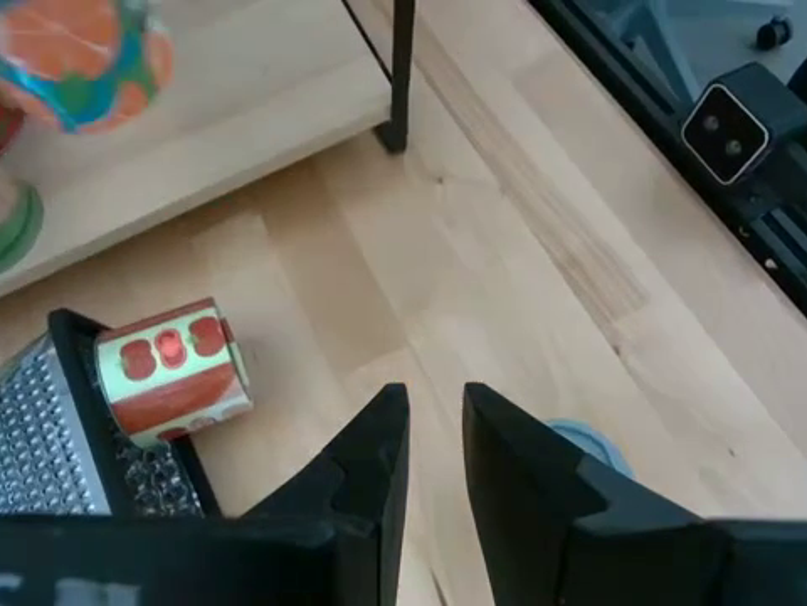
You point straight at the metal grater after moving 18.1 cm left and 9.1 cm down.
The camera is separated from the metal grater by 24.1 cm.
